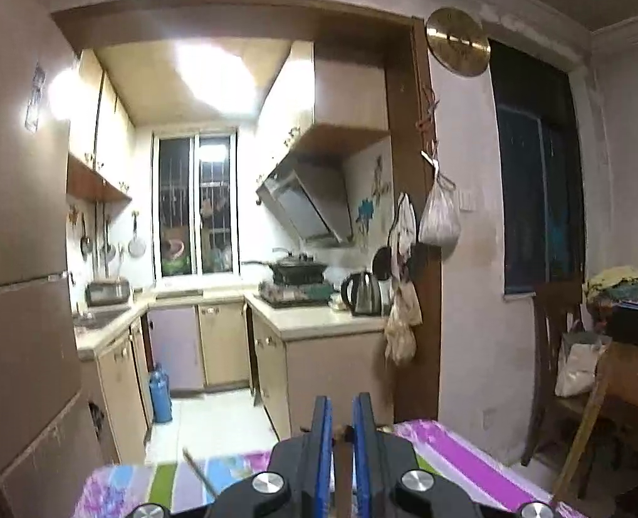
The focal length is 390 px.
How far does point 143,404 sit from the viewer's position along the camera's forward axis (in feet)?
6.927

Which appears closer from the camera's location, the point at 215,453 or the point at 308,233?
the point at 215,453

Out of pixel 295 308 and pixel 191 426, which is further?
pixel 191 426

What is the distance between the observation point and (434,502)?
0.203 feet

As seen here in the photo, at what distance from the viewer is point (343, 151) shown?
6.997 ft

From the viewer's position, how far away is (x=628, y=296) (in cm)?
154.6

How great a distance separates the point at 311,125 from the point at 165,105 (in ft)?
5.818

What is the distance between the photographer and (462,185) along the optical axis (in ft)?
4.904

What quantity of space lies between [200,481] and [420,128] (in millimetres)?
1419

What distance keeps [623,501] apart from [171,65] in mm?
3261

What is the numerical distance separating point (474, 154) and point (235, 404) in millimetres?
2322

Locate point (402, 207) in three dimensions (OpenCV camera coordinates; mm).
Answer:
(340, -219, 1554)

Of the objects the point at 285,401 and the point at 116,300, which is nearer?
the point at 285,401

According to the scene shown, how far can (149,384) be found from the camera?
2393mm

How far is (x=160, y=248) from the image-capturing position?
10.870 ft

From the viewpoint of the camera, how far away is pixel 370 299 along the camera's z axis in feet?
5.941

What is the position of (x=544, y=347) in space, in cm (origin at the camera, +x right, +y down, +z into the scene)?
(109.8, 40.3, 160.3)

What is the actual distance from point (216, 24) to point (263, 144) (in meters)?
1.611

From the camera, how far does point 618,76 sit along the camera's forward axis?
63.95 inches

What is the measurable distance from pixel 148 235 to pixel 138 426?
71.22 inches

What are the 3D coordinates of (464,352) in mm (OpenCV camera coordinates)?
(611, 386, 1505)

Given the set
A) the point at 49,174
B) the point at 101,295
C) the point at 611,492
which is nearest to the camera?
the point at 49,174

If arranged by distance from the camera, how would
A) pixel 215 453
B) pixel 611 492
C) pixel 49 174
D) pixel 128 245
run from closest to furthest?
pixel 49 174
pixel 611 492
pixel 215 453
pixel 128 245
